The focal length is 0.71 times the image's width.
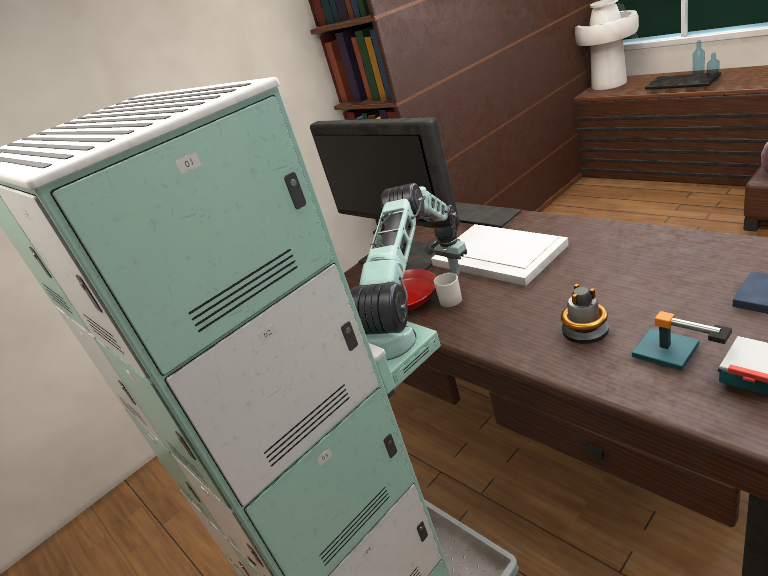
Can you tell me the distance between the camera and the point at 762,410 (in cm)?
126.1

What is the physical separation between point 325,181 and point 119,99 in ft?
3.929

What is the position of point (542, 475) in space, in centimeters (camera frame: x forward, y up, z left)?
(214.4, -73.0, -61.7)

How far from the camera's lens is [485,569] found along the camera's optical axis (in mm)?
1723

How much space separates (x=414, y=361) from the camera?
4.292 ft

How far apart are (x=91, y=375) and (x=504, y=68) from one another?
2.878m

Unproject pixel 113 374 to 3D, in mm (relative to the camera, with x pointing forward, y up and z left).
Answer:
(1091, -171, 536)

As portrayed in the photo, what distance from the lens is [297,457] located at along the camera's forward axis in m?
1.014

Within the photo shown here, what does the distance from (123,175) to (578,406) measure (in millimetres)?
1251

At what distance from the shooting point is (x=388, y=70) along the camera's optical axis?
2.775 metres

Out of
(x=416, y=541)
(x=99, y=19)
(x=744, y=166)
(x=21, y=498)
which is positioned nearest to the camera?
(x=416, y=541)

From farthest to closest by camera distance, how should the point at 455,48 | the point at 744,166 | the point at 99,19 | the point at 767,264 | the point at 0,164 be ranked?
1. the point at 744,166
2. the point at 455,48
3. the point at 99,19
4. the point at 767,264
5. the point at 0,164

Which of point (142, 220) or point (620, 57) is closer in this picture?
point (142, 220)

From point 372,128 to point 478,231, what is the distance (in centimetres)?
63.0

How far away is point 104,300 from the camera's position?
2.401ft

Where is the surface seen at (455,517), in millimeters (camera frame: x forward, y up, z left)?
(2091, -871, -271)

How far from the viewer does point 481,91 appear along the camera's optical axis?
330.1cm

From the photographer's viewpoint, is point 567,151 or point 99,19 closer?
point 99,19

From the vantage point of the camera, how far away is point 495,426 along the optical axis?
7.938ft

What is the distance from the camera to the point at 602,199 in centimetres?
395.0

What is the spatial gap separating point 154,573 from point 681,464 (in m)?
2.028

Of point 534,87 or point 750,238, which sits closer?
point 750,238

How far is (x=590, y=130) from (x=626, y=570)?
3203 mm
